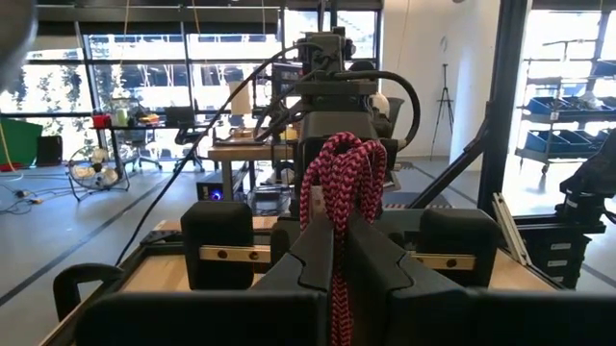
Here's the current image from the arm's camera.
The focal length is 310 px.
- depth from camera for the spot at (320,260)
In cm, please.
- about 7.1 cm
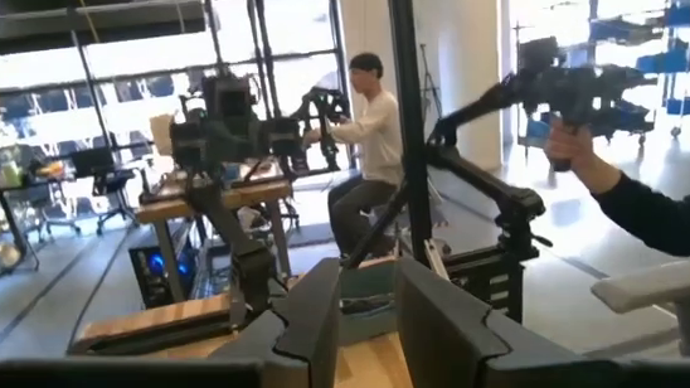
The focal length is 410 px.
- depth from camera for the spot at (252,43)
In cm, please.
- about 445.5 cm
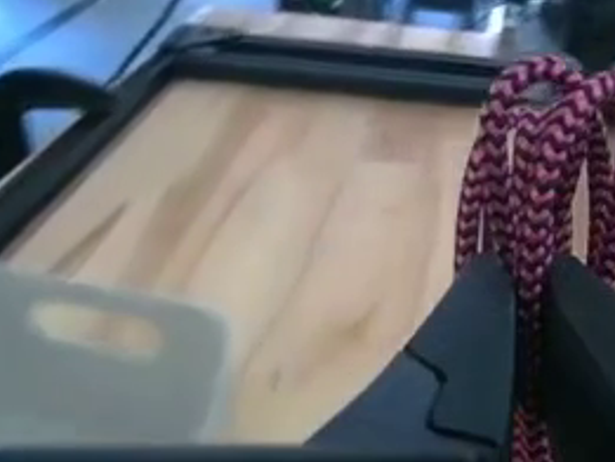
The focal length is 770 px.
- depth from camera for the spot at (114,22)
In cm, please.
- about 340.3 cm
